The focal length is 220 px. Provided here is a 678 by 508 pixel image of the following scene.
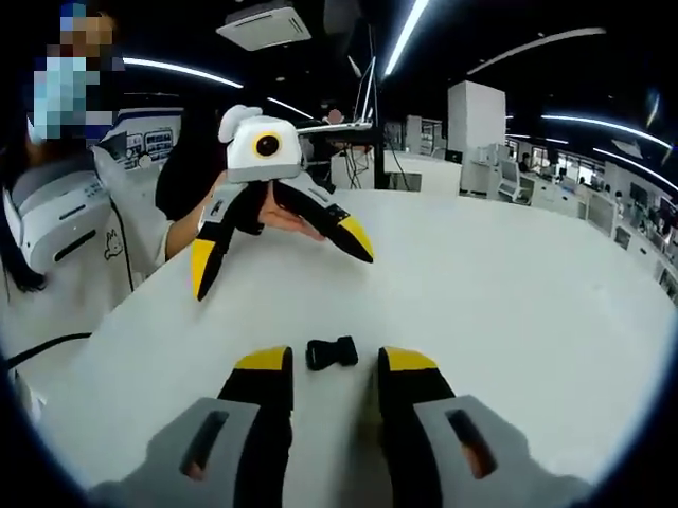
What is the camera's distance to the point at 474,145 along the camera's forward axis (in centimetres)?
348.9

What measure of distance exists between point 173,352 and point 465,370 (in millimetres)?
202

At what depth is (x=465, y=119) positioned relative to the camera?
3.355 meters

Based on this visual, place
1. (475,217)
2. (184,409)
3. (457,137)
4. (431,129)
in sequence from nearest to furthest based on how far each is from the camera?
1. (184,409)
2. (475,217)
3. (457,137)
4. (431,129)

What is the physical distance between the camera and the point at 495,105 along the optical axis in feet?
9.751

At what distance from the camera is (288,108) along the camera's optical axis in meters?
4.731

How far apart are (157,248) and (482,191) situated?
4589mm

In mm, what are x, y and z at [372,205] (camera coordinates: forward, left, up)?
(427, -68, 94)

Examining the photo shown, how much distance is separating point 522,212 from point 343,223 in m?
0.540

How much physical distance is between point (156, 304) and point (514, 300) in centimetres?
35.1

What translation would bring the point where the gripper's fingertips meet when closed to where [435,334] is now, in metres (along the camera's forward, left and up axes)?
(0.012, -0.058, -0.002)

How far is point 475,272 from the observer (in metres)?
0.206

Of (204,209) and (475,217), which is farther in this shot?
(475,217)

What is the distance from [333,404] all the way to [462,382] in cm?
7.7

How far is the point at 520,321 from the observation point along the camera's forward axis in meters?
0.135

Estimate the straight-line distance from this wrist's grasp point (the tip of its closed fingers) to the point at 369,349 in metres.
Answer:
0.013

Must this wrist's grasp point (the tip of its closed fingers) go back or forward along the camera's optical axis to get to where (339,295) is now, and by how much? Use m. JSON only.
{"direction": "forward", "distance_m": 0.059}

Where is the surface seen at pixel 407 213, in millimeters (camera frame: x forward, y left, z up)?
(384, -126, 73)

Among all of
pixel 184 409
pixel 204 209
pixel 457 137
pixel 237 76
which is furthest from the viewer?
pixel 457 137

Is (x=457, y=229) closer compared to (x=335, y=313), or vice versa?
(x=335, y=313)

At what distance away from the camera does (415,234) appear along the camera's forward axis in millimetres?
299

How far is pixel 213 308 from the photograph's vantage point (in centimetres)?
16.9

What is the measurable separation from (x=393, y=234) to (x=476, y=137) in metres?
4.726

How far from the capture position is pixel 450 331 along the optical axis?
5.52 inches

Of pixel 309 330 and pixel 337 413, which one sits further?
pixel 309 330

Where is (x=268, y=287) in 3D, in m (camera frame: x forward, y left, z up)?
(0.199, 0.063, -0.031)

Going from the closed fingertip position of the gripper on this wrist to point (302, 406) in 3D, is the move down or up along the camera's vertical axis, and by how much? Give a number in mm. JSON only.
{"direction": "down", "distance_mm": 27}
